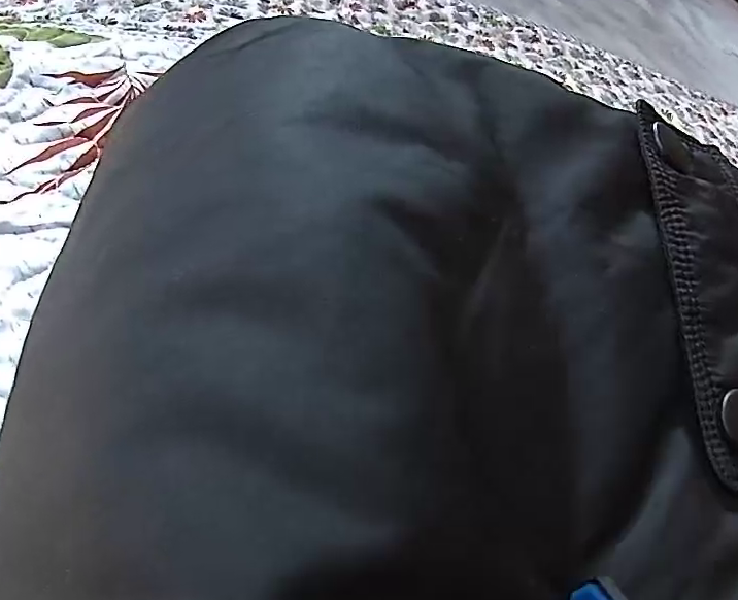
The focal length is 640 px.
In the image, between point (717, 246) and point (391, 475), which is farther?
point (717, 246)

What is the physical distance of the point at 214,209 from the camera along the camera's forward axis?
114 millimetres

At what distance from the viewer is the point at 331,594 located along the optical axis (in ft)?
0.259

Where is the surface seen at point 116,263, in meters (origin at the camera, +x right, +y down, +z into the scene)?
(-0.046, -0.008, 0.110)

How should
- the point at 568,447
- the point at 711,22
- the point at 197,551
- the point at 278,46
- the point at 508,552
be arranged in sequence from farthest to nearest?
the point at 711,22
the point at 278,46
the point at 568,447
the point at 508,552
the point at 197,551

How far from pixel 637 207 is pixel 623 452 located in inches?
2.84

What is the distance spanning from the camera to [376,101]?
0.143 meters

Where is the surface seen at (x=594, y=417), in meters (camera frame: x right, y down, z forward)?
(0.049, 0.023, 0.129)

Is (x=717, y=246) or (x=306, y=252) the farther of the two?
(x=717, y=246)

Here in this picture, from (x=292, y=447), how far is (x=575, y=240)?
9.4cm

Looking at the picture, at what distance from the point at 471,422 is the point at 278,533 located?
43 mm

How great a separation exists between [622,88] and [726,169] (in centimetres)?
32.3

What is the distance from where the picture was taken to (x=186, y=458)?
85 millimetres

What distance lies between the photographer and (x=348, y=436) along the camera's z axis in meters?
0.093

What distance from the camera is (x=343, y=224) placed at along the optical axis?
11.5cm

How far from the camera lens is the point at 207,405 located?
9.0 centimetres

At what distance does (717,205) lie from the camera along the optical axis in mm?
178

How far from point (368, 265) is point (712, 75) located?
26.69 inches

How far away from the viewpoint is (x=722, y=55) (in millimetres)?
688

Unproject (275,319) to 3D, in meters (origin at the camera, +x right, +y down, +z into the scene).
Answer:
(-0.015, 0.003, 0.100)

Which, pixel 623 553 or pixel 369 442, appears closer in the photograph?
pixel 369 442

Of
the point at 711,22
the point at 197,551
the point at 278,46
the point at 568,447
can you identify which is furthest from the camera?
the point at 711,22
